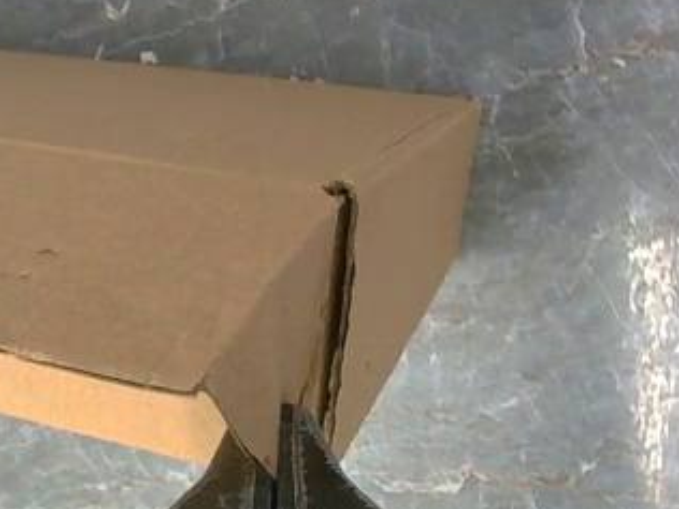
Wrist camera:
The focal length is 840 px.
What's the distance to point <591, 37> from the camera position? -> Point <591, 37> is at a depth of 30.6 centimetres.
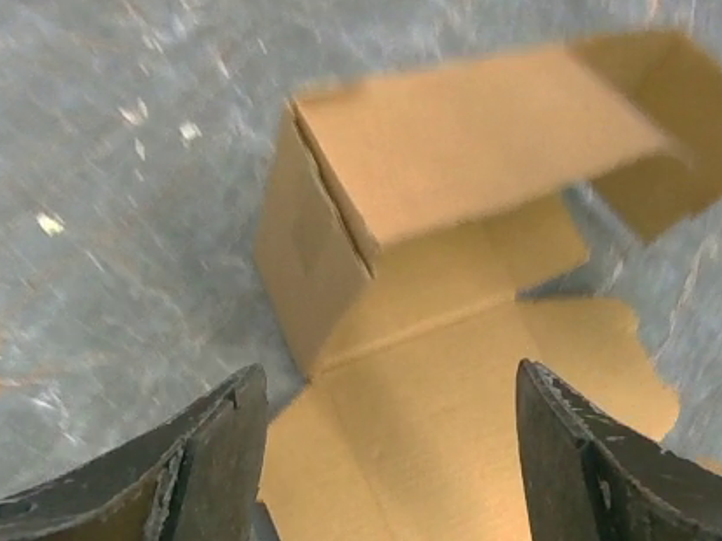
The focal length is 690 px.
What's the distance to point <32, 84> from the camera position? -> Point <32, 84> is at a depth of 30.1 centimetres.
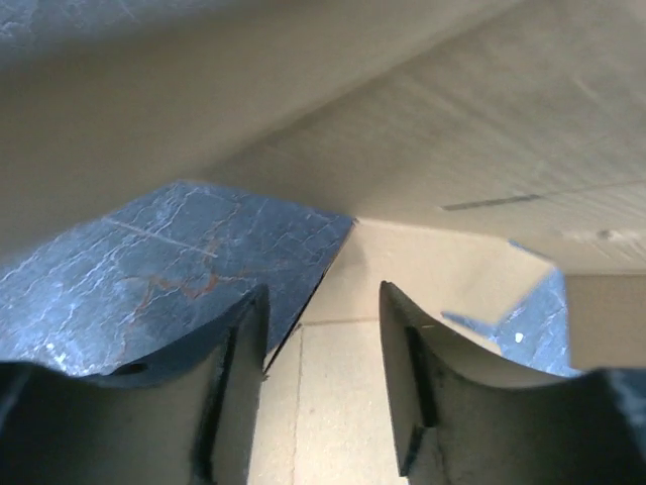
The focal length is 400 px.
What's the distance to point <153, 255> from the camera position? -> Point <153, 255> is at a depth of 17.6 centimetres.
